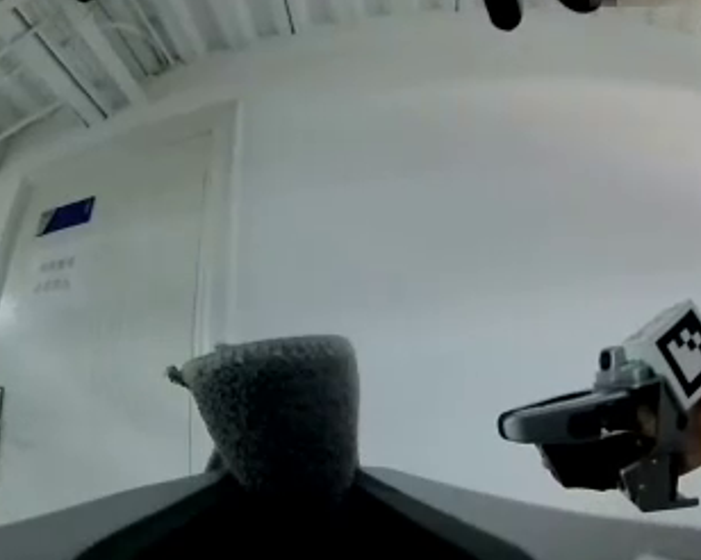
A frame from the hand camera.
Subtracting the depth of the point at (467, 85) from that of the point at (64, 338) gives -0.283m.
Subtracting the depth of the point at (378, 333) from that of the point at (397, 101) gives 0.325m.
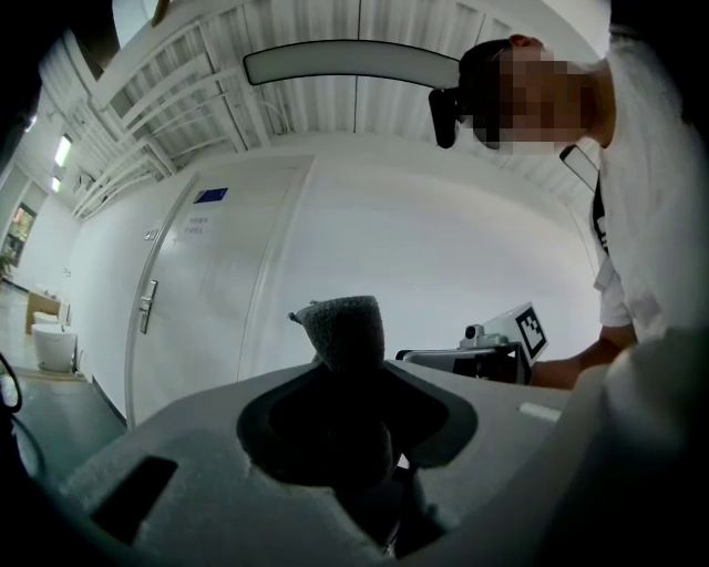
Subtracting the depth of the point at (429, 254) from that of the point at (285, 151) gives 0.265m.
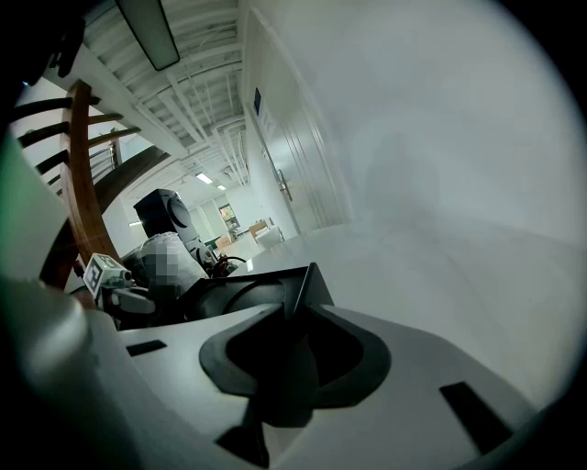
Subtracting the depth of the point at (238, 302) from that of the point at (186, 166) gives 2.496m.
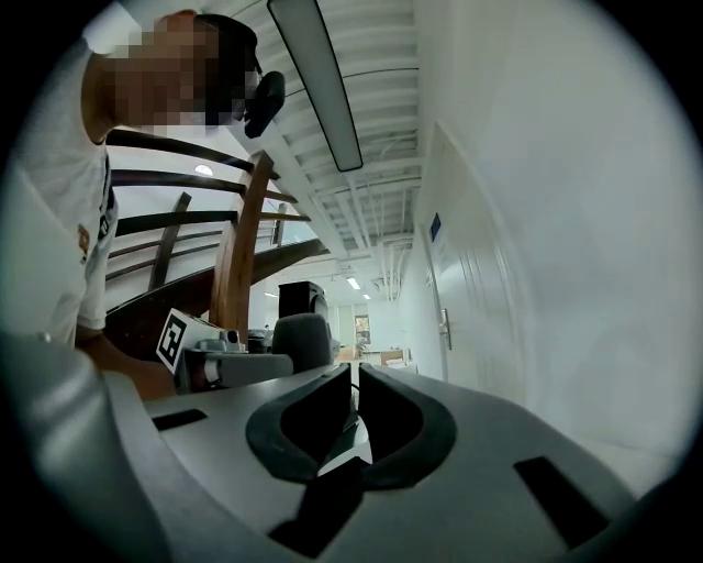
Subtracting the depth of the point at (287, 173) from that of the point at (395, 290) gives 3.148m.
